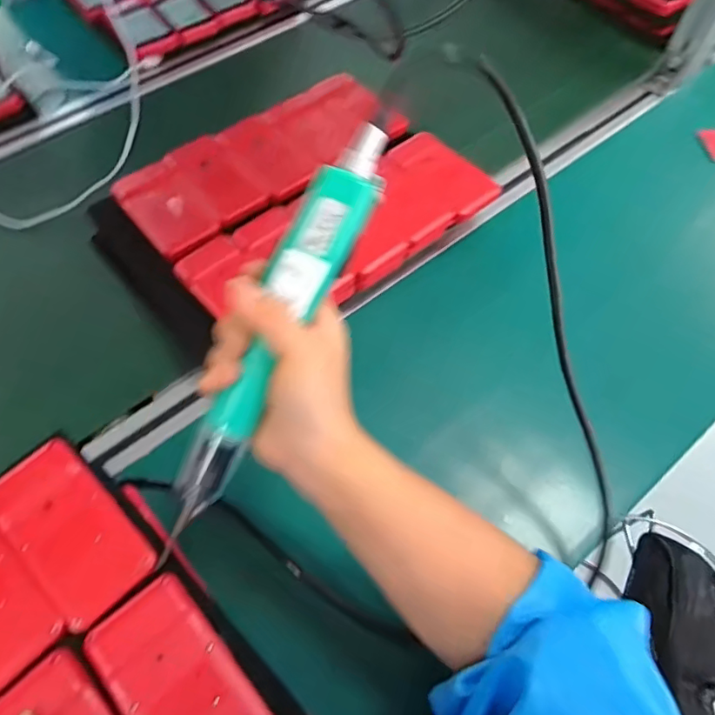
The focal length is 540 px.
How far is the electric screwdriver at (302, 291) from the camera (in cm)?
31.1
